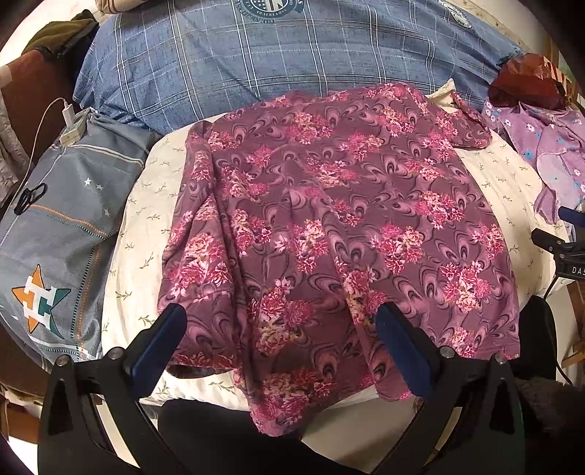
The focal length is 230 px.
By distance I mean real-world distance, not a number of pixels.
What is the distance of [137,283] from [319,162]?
0.281 m

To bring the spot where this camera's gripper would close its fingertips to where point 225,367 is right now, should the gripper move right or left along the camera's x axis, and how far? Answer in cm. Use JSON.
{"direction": "left", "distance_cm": 4.2}

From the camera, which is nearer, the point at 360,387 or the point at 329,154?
the point at 360,387

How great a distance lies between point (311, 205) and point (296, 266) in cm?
6.2

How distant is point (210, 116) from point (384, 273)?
458 mm

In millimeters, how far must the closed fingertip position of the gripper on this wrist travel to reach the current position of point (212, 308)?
60

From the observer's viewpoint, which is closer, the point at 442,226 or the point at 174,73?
the point at 442,226

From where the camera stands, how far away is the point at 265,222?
23.8cm

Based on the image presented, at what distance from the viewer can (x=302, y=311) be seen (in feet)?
0.619

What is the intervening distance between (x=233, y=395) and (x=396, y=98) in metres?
0.461

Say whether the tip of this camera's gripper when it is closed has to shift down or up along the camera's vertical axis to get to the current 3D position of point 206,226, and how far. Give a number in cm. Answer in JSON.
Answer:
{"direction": "up", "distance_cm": 4.9}

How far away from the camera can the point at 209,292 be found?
163 millimetres

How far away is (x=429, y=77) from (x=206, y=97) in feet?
1.729

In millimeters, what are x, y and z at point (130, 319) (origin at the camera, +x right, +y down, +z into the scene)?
(-174, 87, 198)

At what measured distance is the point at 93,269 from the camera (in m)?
0.228

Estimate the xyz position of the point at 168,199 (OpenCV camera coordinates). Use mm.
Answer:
(-182, -65, 312)

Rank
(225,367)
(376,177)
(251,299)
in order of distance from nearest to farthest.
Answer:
(225,367), (251,299), (376,177)

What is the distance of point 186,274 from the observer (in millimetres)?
175

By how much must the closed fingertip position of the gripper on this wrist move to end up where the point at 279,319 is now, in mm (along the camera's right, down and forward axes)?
(-5, 30, 49)

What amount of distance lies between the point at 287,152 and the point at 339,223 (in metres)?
0.145

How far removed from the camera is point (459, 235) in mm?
204

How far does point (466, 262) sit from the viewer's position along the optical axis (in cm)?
18.7

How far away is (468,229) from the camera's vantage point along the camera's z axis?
0.204 metres

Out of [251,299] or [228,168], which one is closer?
[251,299]

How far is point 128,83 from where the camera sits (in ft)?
1.046

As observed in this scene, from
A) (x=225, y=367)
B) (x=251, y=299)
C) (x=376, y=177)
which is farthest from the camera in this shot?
(x=376, y=177)

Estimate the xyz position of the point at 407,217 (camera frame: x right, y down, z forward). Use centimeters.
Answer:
(13.6, -2.7, 22.4)
